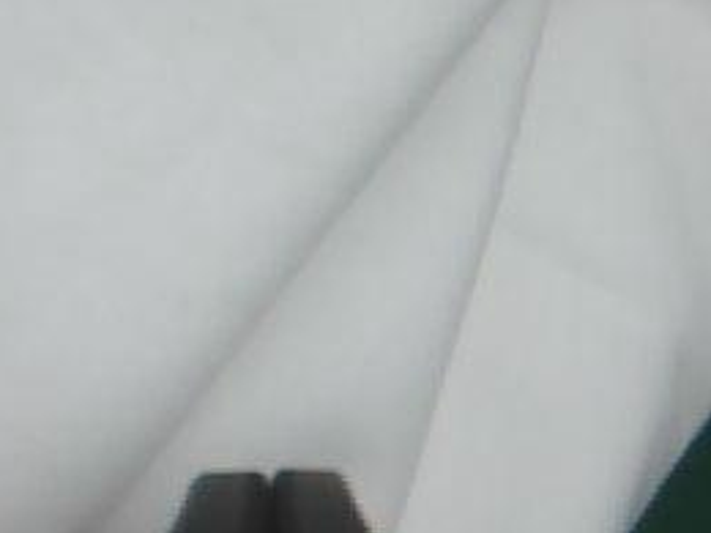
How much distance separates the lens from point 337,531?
104 mm

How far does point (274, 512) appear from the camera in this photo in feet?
0.35

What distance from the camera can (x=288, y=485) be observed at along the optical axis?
0.11m

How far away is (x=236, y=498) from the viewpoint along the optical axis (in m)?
0.11
